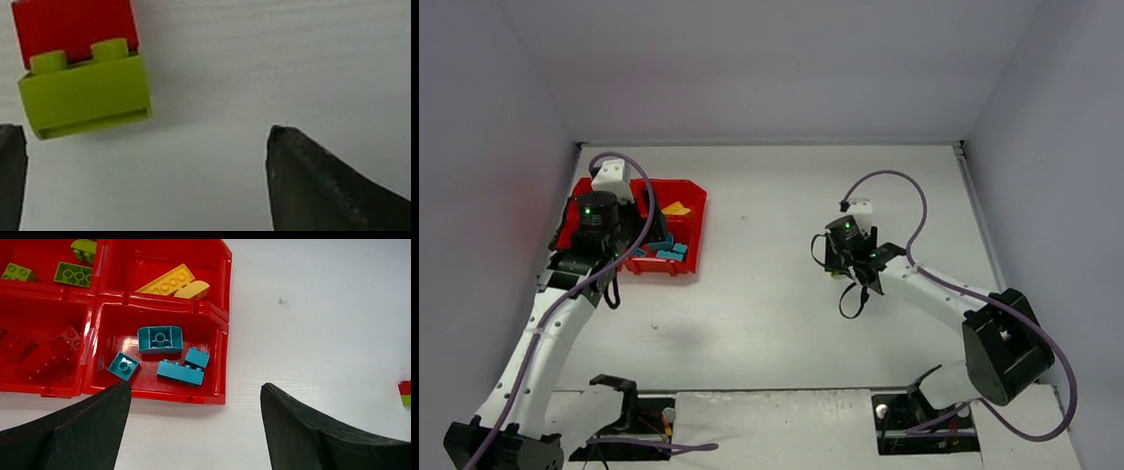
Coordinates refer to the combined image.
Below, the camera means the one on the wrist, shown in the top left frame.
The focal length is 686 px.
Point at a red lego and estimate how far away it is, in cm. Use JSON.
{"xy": [75, 20], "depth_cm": 18.1}
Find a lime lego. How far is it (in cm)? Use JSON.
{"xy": [89, 90], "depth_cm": 17.3}
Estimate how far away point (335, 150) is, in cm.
21.8
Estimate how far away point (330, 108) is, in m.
0.22
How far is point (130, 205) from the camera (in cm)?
21.7
